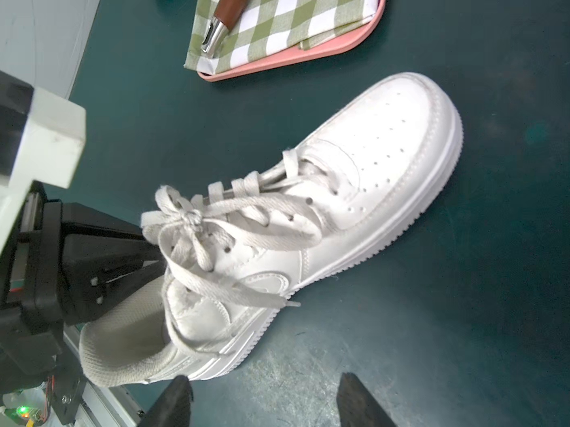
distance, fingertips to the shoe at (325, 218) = 10.2 cm
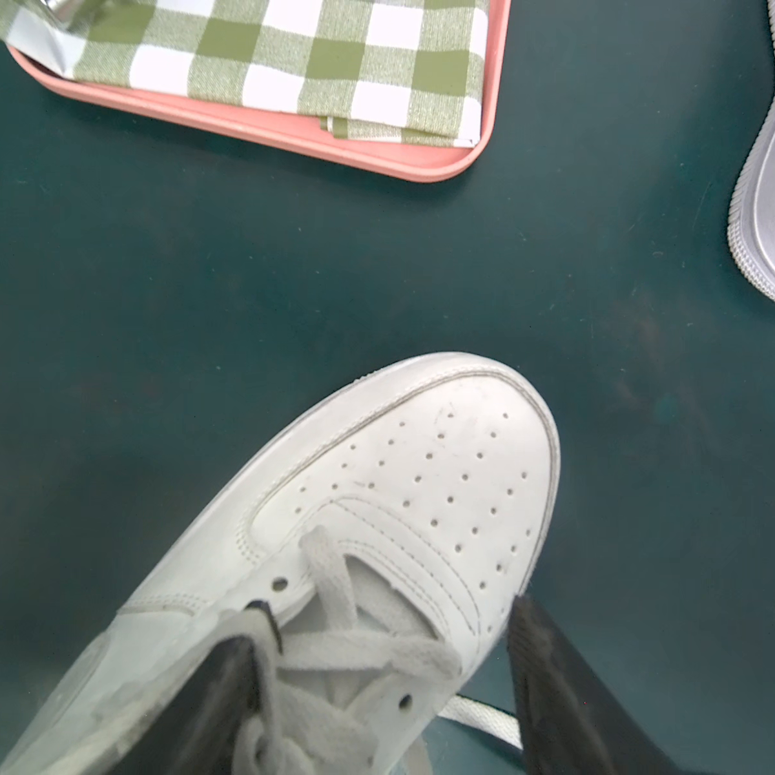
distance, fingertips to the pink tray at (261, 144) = 20.5 cm
